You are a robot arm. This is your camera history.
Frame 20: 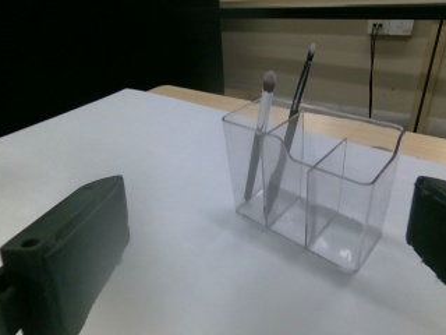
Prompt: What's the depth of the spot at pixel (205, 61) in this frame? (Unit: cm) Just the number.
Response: 135.0

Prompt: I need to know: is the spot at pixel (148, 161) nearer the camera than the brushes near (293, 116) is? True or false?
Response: false

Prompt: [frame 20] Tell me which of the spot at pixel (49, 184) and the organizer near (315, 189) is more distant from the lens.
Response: spot at pixel (49, 184)

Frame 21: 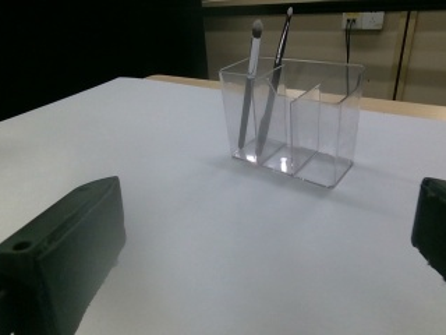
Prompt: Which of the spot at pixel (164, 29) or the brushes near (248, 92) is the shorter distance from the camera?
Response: brushes near (248, 92)

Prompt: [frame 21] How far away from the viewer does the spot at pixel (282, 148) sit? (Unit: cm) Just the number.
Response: 29.3

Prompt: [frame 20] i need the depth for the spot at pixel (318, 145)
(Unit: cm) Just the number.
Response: 26.0

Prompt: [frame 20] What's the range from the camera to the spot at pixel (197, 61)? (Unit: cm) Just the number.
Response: 130.9

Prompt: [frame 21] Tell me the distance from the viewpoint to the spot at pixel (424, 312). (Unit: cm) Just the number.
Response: 17.2

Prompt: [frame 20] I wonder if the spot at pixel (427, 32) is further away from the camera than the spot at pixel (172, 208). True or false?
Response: true

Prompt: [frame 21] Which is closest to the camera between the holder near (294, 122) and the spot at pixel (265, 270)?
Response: spot at pixel (265, 270)

